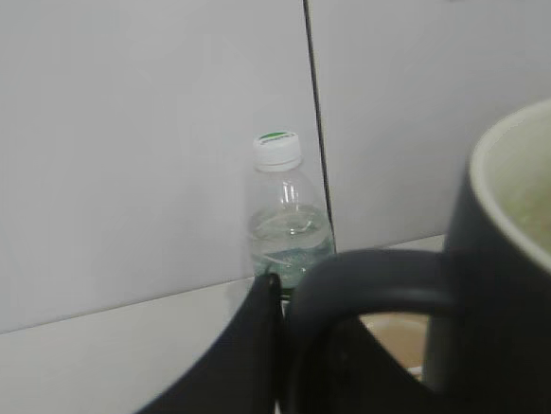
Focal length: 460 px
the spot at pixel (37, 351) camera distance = 0.411 meters
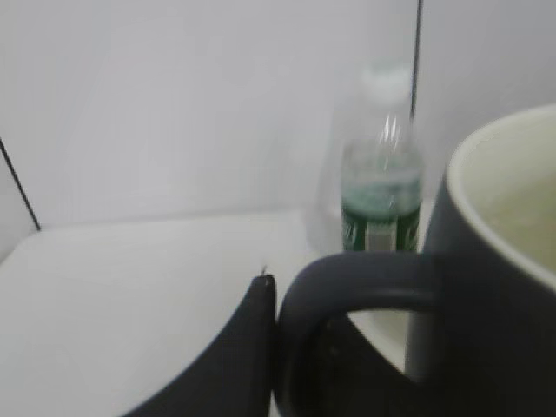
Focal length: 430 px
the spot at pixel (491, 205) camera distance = 0.111 meters
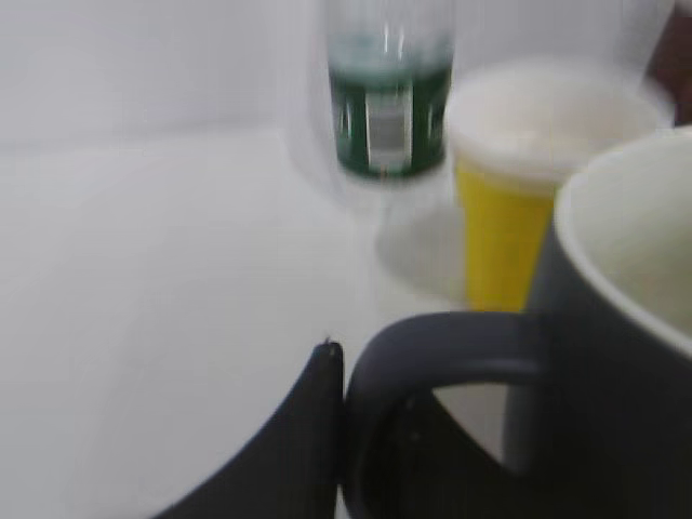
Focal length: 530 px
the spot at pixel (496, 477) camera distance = 0.069 meters
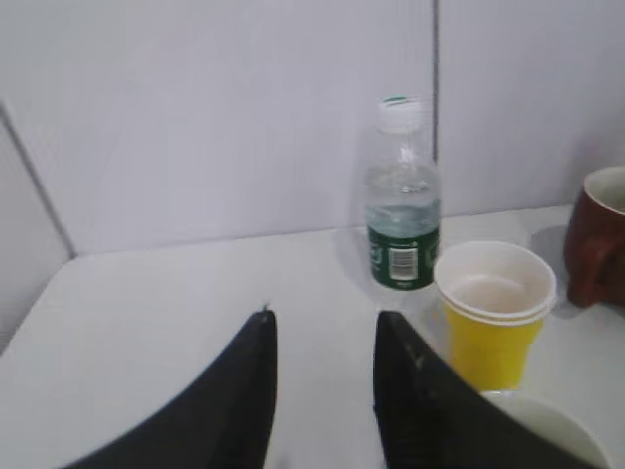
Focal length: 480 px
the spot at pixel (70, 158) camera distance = 0.466 meters
